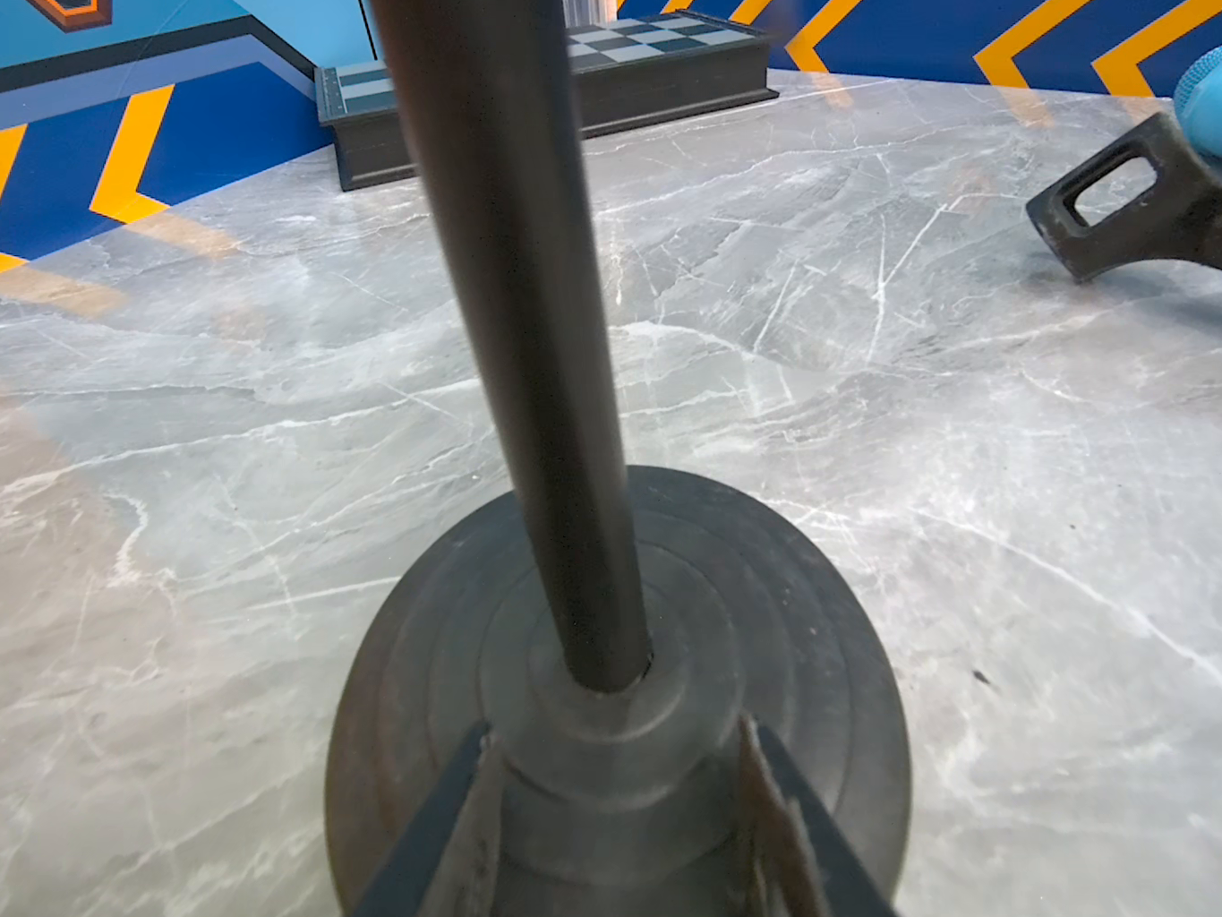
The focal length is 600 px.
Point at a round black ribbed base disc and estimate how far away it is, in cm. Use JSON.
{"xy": [618, 877], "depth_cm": 9.2}
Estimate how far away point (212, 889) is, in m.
0.111
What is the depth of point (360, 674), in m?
0.124
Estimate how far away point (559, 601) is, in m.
0.091
